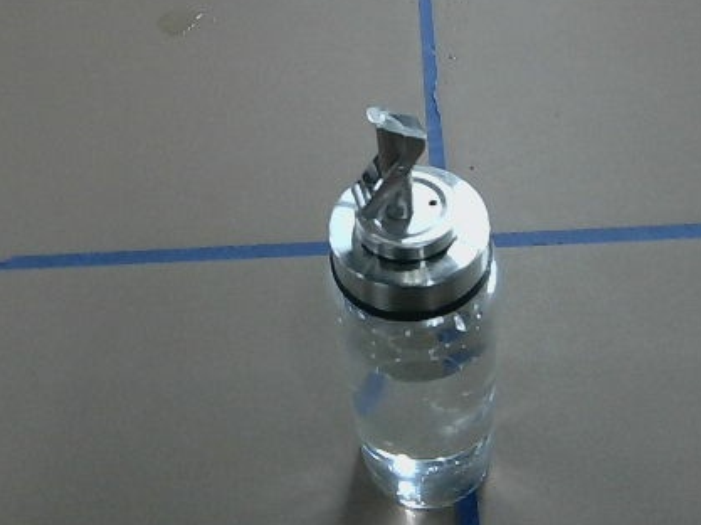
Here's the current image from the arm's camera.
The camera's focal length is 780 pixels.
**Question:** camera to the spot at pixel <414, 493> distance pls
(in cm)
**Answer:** 31.4 centimetres

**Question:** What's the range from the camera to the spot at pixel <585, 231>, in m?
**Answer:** 0.420 metres

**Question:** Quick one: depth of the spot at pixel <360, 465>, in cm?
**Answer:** 34.6 centimetres

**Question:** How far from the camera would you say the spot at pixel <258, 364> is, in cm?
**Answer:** 39.2 centimetres

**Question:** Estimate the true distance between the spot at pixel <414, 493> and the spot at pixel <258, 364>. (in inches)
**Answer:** 4.5 inches

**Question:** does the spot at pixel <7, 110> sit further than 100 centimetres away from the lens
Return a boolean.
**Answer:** false

